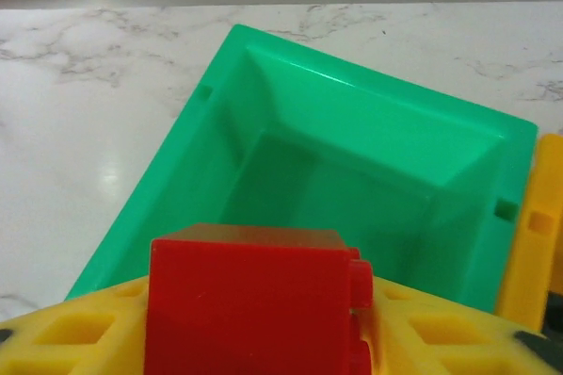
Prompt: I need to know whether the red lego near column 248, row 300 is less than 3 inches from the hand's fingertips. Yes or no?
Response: yes

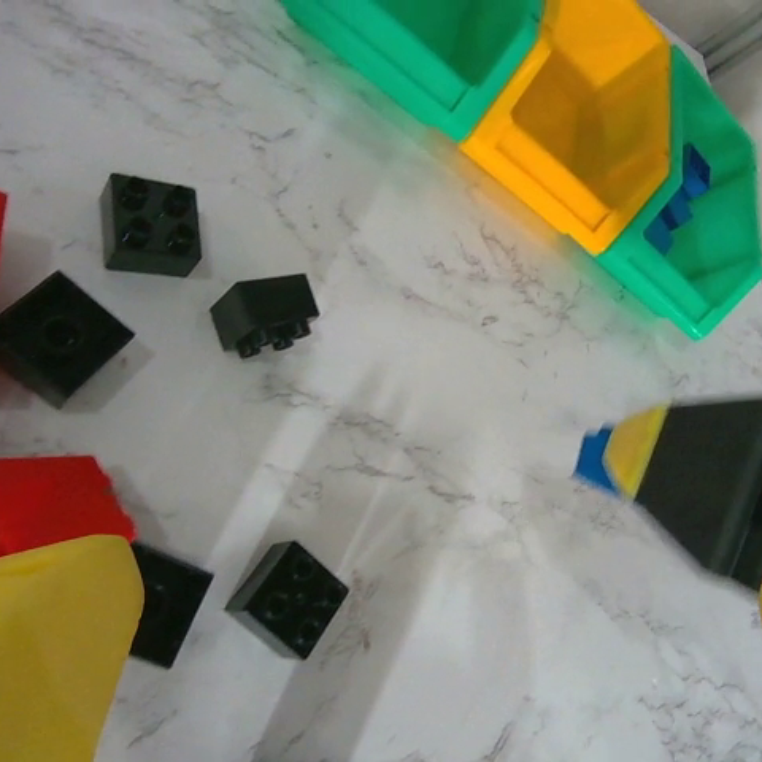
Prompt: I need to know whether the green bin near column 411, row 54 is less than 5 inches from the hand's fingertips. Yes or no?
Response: no

